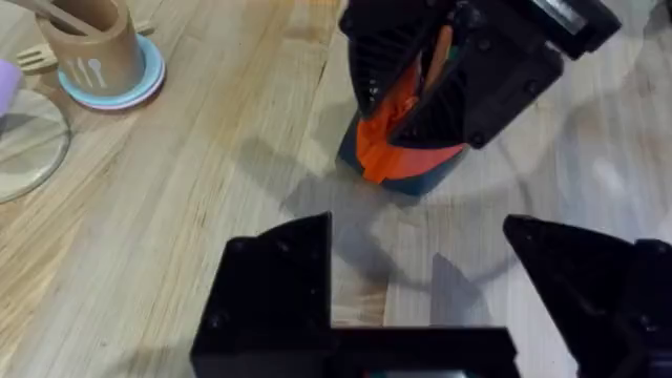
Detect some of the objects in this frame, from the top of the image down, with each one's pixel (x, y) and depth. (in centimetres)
1. light blue plate: [152, 58], 32.8 cm
2. wooden fork: [39, 59], 32.5 cm
3. wooden utensil cup: [110, 64], 28.4 cm
4. round wooden coaster: [35, 135], 29.3 cm

